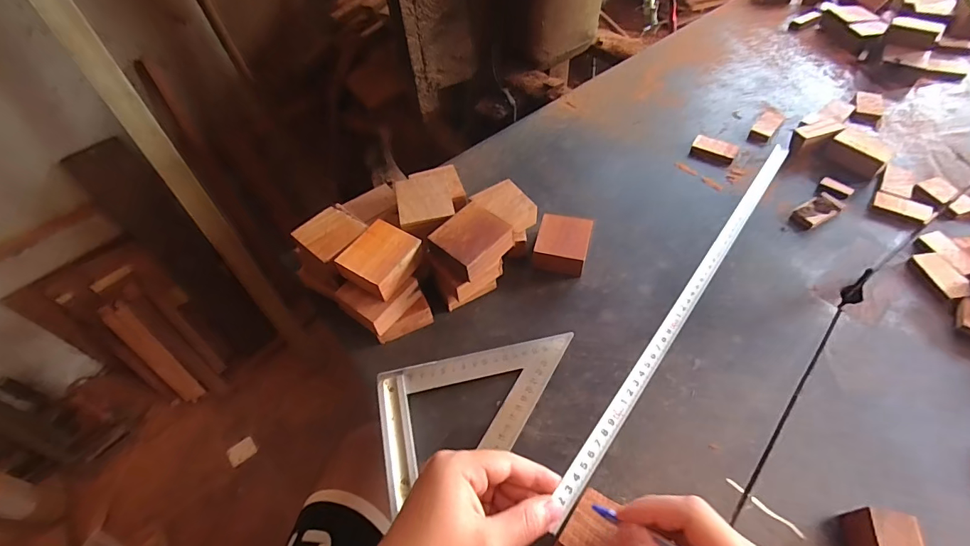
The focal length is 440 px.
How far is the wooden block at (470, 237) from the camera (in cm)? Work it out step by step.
Edge pixels: (437, 268), (501, 218)
Real size: about 7.8 cm
Size in pixels = sqrt((501 - 437)^2 + (268 - 218)^2) = 81 px
Distance from the camera = focal length * real size / size in pixels = 440 * 7.8 / 81 = 42.4 cm
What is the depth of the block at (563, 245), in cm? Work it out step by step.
Edge pixels: (568, 216), (556, 273)
Real size: about 6.5 cm
Size in pixels = sqrt((568 - 556)^2 + (273 - 216)^2) = 58 px
Distance from the camera = focal length * real size / size in pixels = 440 * 6.5 / 58 = 49.3 cm
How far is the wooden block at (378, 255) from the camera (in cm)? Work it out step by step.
Edge pixels: (408, 232), (358, 286)
Real size: about 6.9 cm
Size in pixels = sqrt((408 - 358)^2 + (286 - 232)^2) = 74 px
Distance from the camera = focal length * real size / size in pixels = 440 * 6.9 / 74 = 41.0 cm
